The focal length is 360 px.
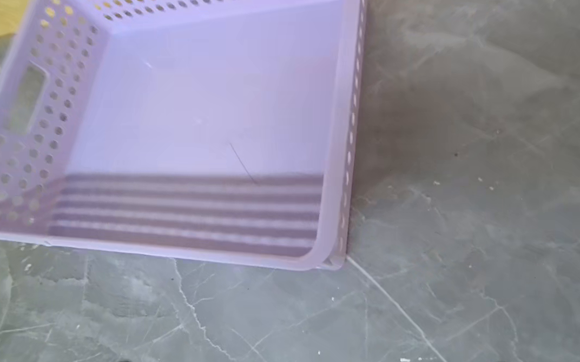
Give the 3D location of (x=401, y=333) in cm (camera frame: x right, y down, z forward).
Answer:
(7.6, 9.6, 24.4)

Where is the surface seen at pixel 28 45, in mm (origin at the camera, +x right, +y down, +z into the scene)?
(-257, -126, 368)

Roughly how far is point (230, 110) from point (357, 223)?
0.159 metres

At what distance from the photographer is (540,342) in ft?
0.711

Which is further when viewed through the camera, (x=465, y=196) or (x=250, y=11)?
(x=250, y=11)

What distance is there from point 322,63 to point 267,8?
95mm

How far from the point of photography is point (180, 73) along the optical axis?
0.385 meters

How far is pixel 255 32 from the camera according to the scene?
367 millimetres

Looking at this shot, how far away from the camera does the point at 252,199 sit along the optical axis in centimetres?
31.1

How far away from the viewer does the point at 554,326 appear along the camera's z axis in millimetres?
216

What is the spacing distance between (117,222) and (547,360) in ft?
1.164

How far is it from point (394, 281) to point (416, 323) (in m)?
0.028

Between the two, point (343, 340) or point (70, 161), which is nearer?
point (343, 340)

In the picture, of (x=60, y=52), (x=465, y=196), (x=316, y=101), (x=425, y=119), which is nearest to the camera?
(x=465, y=196)

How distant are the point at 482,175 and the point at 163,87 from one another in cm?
31.4

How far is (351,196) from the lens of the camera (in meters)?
0.283

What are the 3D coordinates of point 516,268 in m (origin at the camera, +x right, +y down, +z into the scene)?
(0.148, 0.053, 0.232)

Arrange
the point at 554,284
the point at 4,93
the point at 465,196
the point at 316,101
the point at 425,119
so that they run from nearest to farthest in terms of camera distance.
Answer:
the point at 554,284, the point at 465,196, the point at 425,119, the point at 316,101, the point at 4,93

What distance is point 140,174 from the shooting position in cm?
36.3

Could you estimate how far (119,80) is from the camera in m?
0.415

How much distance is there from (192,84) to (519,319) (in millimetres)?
334

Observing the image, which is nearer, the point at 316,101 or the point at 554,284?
the point at 554,284

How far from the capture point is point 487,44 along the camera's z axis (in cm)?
28.2
